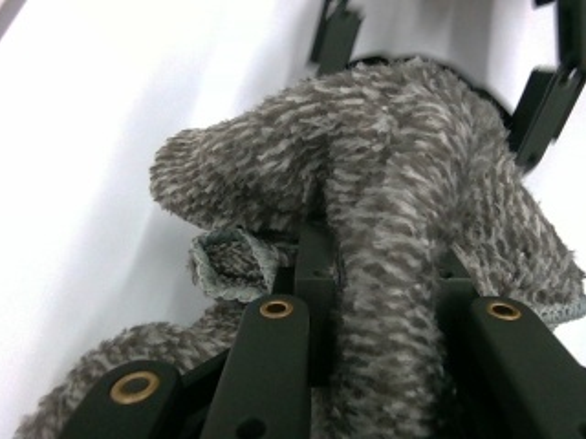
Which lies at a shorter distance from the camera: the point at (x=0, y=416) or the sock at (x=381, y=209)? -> sock at (x=381, y=209)
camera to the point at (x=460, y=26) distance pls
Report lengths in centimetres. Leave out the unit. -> 19.3
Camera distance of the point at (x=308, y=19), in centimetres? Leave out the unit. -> 19.0
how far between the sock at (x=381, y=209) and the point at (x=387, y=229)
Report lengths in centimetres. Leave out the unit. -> 0.4
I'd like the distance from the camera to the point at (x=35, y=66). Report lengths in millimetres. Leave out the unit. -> 177
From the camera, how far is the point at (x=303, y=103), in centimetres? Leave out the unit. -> 8.5
